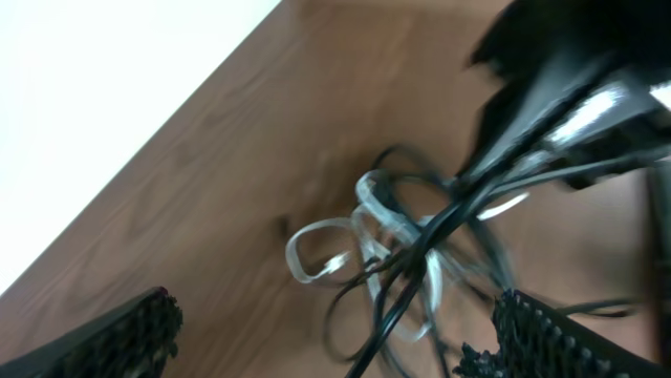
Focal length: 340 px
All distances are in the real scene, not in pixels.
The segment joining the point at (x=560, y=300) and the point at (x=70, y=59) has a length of 67 centimetres.
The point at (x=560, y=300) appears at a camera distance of 38 centimetres.
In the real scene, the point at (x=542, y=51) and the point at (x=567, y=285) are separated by 33 centimetres, point to point.
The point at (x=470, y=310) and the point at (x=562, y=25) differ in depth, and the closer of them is the point at (x=562, y=25).
